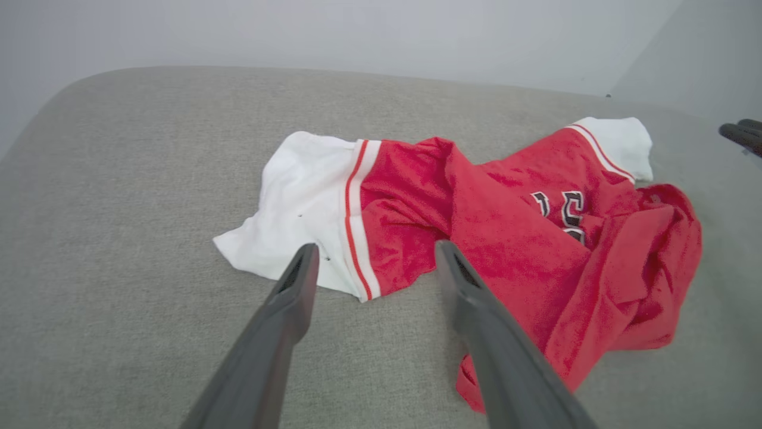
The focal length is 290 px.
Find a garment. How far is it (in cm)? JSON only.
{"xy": [506, 238], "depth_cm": 21.3}
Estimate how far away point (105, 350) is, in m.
0.175
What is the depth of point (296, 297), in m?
0.077
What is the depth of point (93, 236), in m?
0.214
